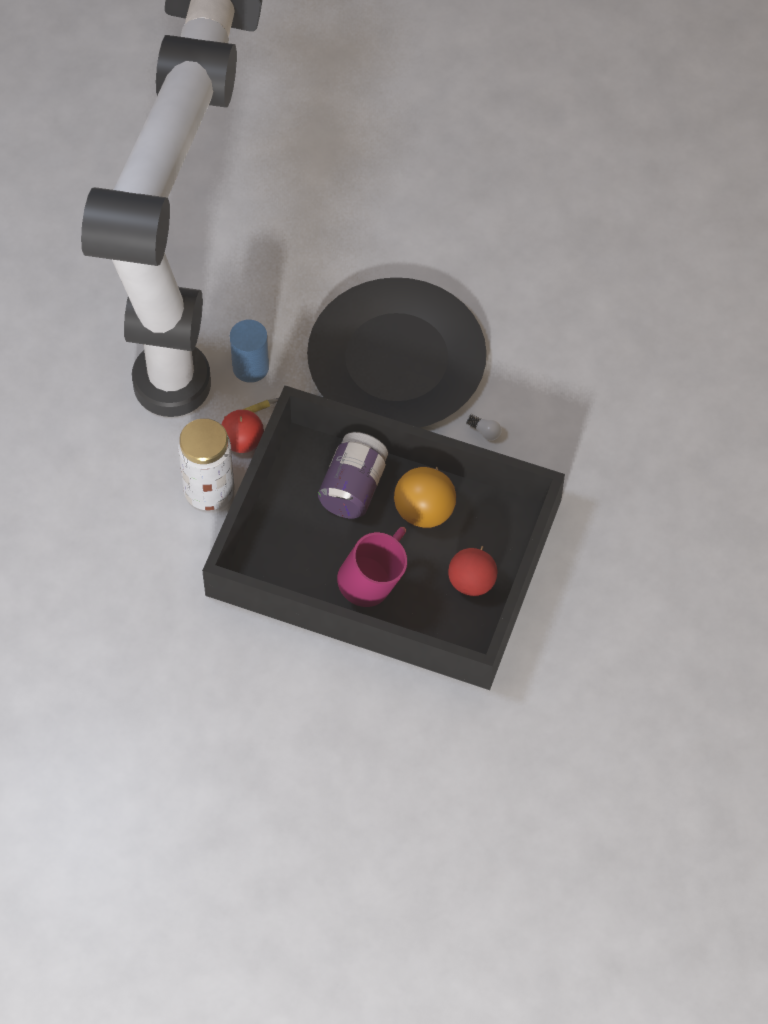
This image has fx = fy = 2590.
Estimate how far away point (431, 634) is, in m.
3.41
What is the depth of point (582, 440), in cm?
355.6
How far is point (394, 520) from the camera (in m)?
3.49
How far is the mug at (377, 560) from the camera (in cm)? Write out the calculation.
Physical span ~ 12.0 cm
Edge pixels: (348, 600), (403, 527)
Span in the image = sqrt((403 - 348)**2 + (600 - 527)**2) = 91 px
Depth = focal length * physical span / span in the image = 2590 * 12.0 / 91 = 341.5 cm
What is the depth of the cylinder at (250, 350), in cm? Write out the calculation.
Physical span ~ 4.9 cm
Edge pixels: (231, 352), (267, 349)
Span in the image = sqrt((267 - 231)**2 + (352 - 349)**2) = 36 px
Depth = focal length * physical span / span in the image = 2590 * 4.9 / 36 = 352.5 cm
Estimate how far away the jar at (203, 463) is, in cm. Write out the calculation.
Physical span ~ 6.7 cm
Edge pixels: (180, 466), (231, 461)
Span in the image = sqrt((231 - 180)**2 + (466 - 461)**2) = 51 px
Depth = focal length * physical span / span in the image = 2590 * 6.7 / 51 = 340.3 cm
